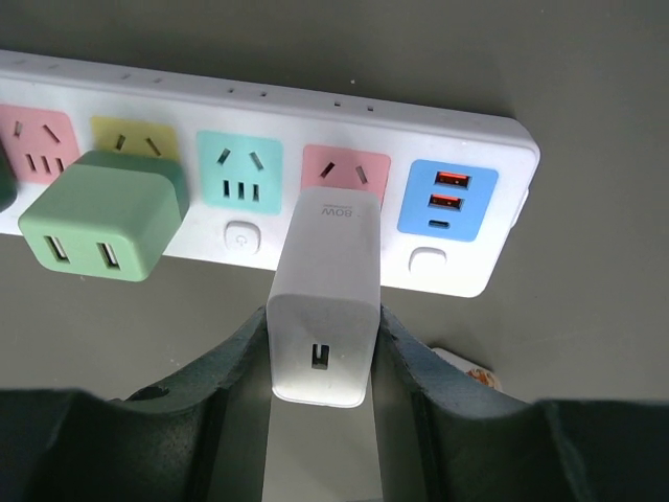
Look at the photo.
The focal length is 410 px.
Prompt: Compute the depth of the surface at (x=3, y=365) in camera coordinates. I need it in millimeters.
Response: Somewhere near 314 millimeters.

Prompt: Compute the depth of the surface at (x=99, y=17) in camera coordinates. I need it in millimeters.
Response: Somewhere near 161 millimeters.

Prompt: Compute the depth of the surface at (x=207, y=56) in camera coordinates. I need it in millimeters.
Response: Somewhere near 166 millimeters.

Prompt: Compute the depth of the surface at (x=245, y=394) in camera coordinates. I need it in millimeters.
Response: Somewhere near 84 millimeters.

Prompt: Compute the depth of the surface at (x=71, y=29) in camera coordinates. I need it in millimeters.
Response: Somewhere near 164 millimeters.

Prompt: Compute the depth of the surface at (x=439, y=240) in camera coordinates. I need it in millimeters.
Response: Somewhere near 177 millimeters.

